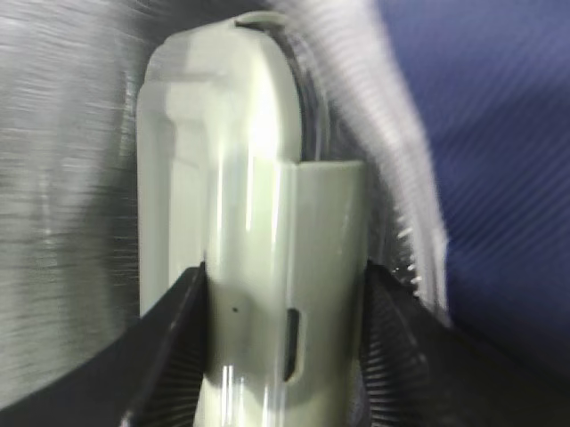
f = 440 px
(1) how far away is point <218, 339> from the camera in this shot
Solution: The depth is 0.102 m.
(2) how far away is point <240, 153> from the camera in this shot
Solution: The depth is 0.092 m.
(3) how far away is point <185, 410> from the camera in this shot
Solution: The depth is 0.088 m.
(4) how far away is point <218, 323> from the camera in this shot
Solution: The depth is 0.102 m.
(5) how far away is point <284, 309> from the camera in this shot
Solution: The depth is 0.092 m.
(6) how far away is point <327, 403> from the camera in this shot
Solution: The depth is 0.100 m.
